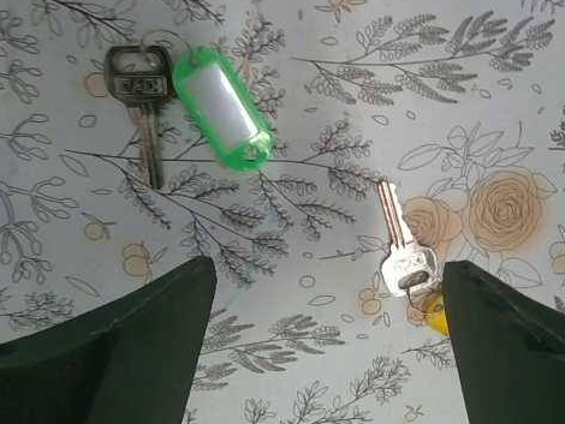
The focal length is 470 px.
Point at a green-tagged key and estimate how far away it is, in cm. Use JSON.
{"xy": [213, 94], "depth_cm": 17.2}
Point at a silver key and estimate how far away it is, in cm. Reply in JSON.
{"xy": [409, 270], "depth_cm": 20.8}
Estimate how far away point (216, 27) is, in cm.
17.1
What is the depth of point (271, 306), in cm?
20.0
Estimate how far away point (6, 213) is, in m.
0.17
